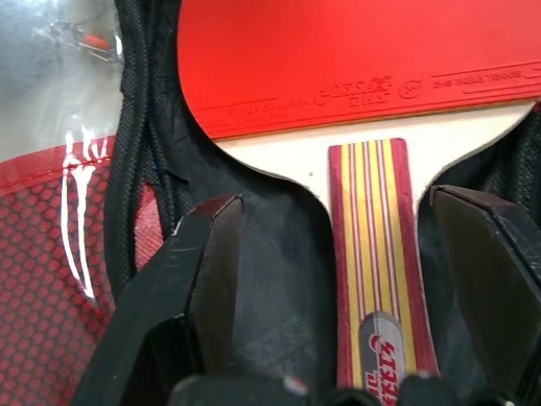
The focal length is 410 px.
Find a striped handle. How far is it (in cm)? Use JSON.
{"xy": [385, 343], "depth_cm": 10.4}
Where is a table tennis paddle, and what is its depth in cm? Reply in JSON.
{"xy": [359, 43], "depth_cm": 14.1}
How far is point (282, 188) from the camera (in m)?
0.137
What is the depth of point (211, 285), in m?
0.072
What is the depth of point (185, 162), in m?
0.146
